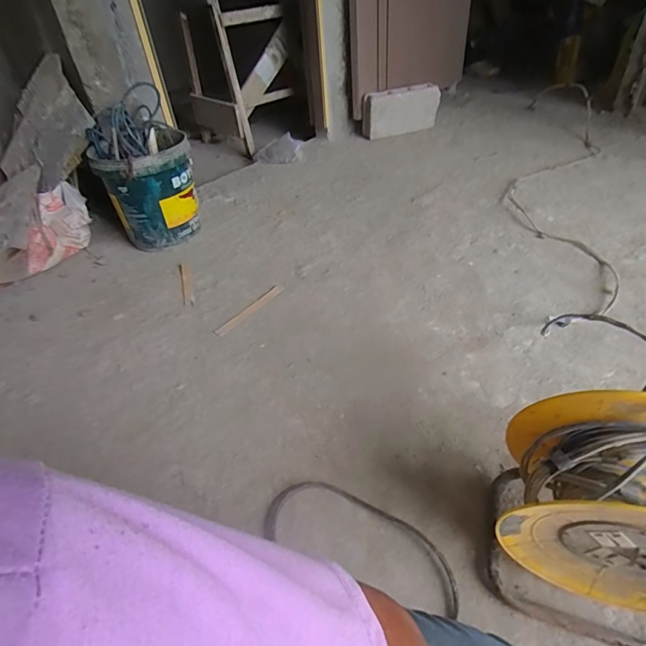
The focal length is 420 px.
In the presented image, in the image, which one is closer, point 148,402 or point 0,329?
point 148,402

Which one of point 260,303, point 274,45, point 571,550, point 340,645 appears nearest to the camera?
point 340,645

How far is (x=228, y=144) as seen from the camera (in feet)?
8.26

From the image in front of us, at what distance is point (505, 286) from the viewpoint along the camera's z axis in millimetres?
1149

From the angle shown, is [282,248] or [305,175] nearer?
[282,248]

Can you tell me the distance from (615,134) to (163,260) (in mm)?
2207

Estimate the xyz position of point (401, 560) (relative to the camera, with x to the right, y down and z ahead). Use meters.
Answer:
(0.122, 0.368, 0.648)

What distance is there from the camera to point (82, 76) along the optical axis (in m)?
1.45

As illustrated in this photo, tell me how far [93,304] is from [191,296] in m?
0.33

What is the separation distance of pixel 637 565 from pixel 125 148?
1.62 m

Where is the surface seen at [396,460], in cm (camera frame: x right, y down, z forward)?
(13.7, 25.8, 78.7)

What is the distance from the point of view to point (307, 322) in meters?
1.10

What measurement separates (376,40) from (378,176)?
107.4 cm

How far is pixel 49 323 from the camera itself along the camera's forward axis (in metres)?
1.25

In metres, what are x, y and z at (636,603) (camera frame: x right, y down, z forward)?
(0.412, 0.370, 0.550)

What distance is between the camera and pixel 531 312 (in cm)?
106.2

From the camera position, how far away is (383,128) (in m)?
2.27

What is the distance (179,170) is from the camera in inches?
54.45

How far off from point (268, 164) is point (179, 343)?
1.31m

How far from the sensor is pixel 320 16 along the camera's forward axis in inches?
84.28

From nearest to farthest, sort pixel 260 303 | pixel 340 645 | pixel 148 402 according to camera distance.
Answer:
pixel 340 645
pixel 148 402
pixel 260 303

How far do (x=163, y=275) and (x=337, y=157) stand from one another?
3.908 feet

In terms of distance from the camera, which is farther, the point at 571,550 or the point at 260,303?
the point at 260,303
